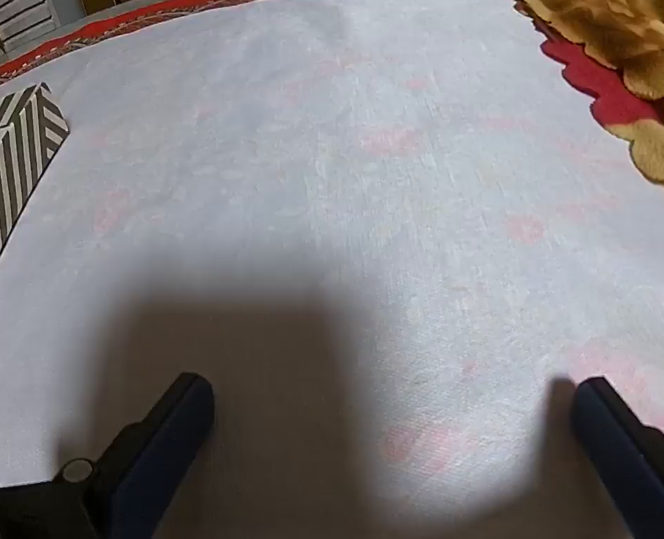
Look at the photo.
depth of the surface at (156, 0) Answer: About 35.0 cm
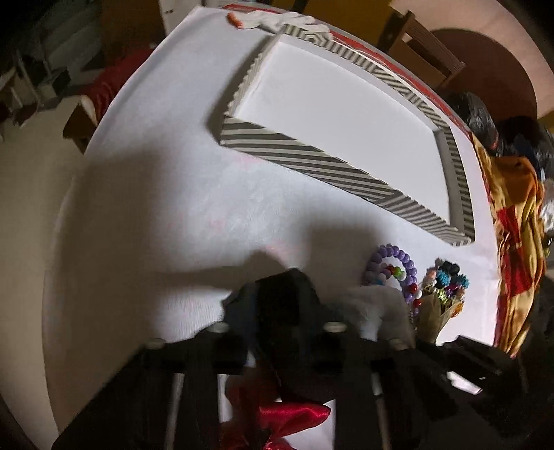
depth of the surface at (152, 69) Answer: About 15.4 cm
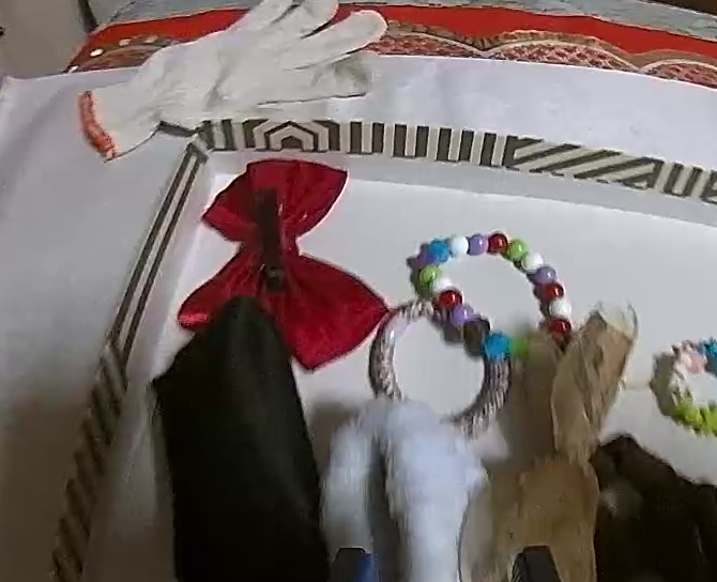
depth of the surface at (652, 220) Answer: About 30.6 cm
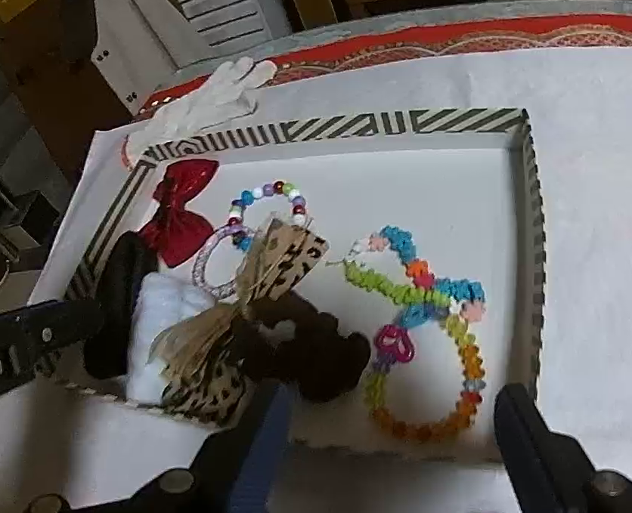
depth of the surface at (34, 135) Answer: About 212.5 cm
